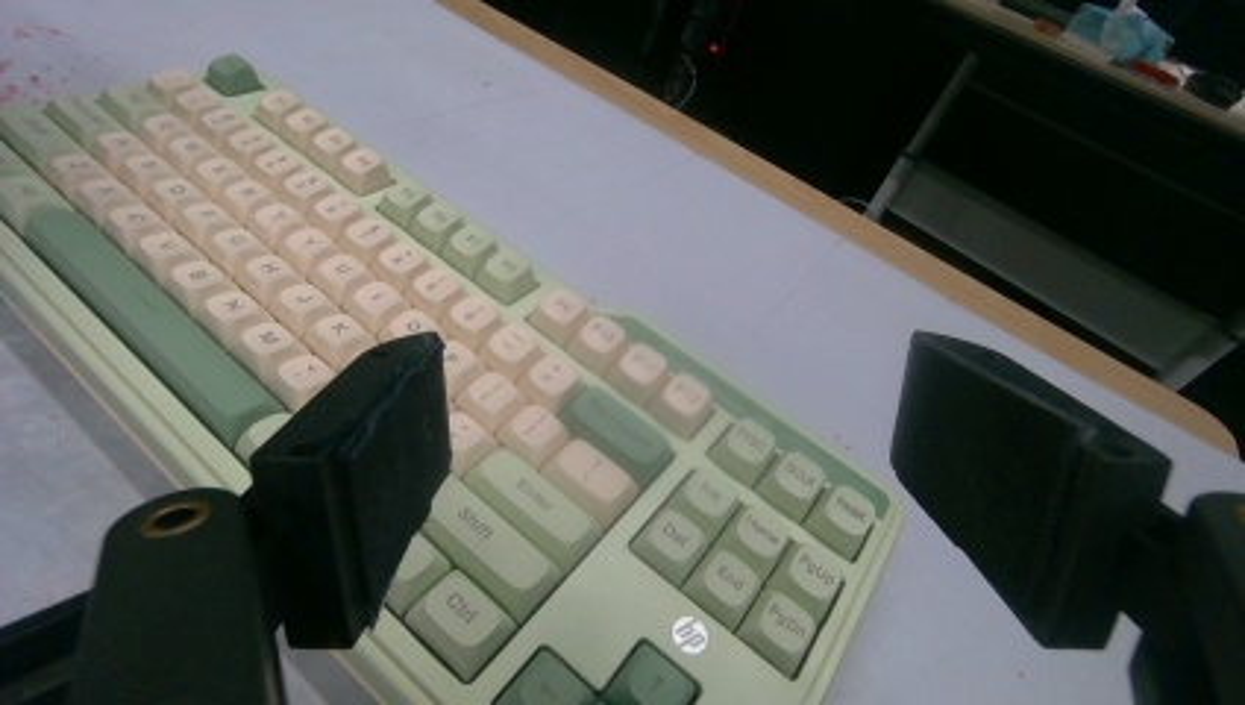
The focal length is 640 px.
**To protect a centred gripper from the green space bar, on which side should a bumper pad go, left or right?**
left

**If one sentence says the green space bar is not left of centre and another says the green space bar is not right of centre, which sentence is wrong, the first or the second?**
the first

